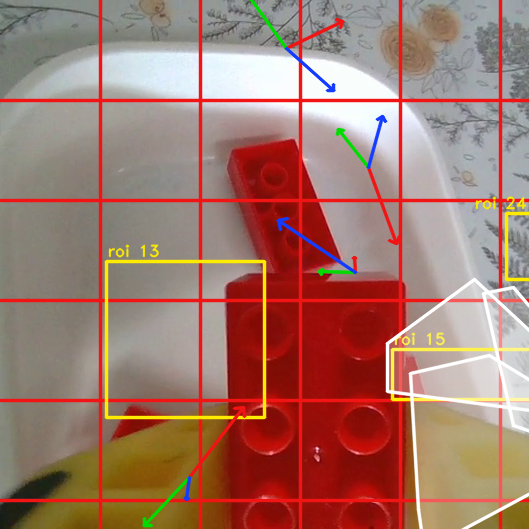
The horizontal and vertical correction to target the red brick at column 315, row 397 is 0.1 centimetres to the left and 1.9 centimetres up.
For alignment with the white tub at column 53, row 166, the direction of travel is left.
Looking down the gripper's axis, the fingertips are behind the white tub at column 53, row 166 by 8.4 centimetres.
